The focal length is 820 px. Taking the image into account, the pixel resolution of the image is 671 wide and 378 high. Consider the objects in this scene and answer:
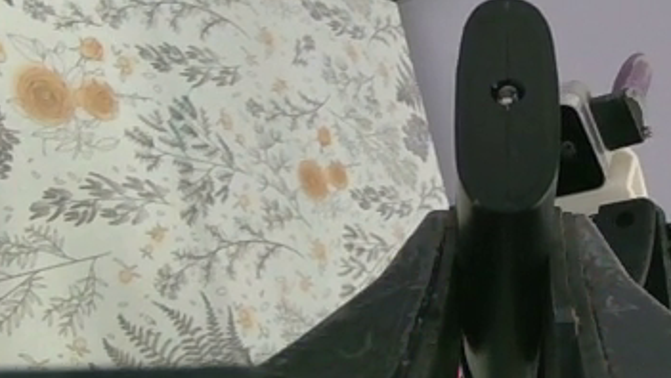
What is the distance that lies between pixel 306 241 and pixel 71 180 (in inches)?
8.90

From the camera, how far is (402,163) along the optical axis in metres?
0.915

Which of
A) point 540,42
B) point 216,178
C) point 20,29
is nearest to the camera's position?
point 540,42

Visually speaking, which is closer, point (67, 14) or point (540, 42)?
point (540, 42)

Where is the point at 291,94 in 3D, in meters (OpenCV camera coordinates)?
(-0.037, -0.089, 0.792)

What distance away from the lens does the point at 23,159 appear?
0.554 metres

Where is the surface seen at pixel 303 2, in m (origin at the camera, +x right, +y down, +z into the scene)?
(-0.030, -0.190, 0.854)

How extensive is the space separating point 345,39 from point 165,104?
0.942 ft

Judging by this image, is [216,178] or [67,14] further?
[216,178]

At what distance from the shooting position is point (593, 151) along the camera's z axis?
312 mm

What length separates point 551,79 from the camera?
0.111m

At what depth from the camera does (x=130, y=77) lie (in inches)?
25.25

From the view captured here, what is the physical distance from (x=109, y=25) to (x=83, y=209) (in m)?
0.146

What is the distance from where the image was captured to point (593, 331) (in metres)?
0.087

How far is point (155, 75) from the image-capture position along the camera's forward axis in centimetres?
66.2

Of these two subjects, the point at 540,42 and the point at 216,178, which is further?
the point at 216,178

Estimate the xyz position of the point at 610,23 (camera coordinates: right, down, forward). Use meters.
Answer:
(0.308, -0.186, 0.877)

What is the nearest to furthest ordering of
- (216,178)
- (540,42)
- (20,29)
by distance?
(540,42), (20,29), (216,178)

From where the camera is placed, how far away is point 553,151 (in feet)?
0.350

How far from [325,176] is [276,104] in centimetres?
8.4

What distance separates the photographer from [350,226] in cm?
80.2

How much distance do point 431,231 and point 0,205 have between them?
45.4 centimetres
